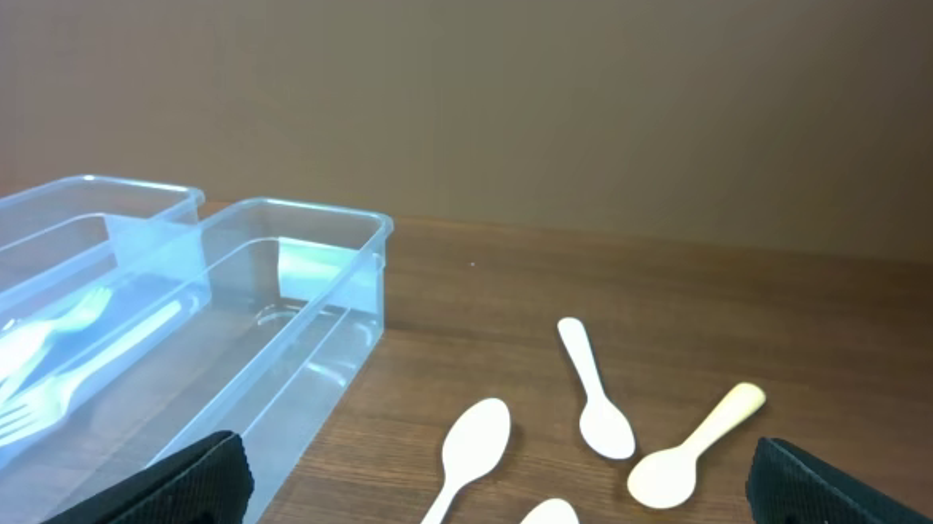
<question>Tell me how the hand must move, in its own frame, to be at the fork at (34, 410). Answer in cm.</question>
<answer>30.1 left, then 14.8 down, then 18.9 forward</answer>
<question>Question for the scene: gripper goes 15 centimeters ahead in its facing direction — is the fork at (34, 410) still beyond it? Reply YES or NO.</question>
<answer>YES</answer>
